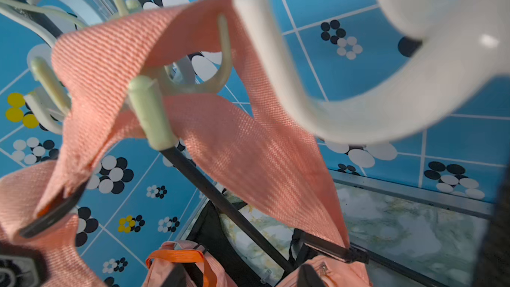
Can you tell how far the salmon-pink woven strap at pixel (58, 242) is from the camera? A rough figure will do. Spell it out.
One hundred thirty millimetres
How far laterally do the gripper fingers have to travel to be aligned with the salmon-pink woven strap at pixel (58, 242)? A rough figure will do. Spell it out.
Ninety-four millimetres to the left
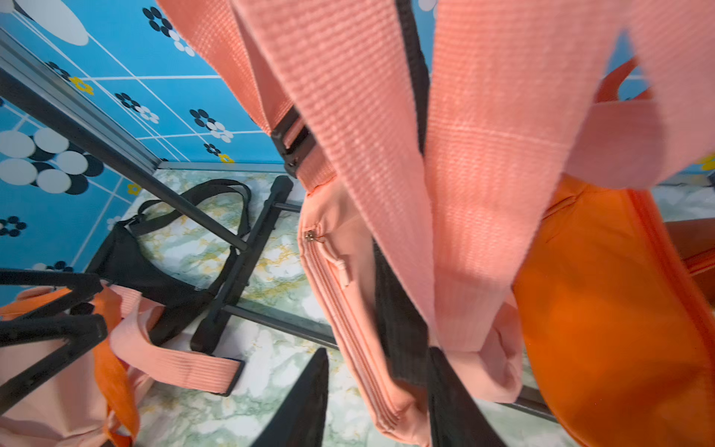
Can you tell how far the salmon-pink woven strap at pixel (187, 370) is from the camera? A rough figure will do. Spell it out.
Three hundred twenty-four millimetres
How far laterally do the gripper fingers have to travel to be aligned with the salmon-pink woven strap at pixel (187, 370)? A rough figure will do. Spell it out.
Two hundred forty-two millimetres to the left
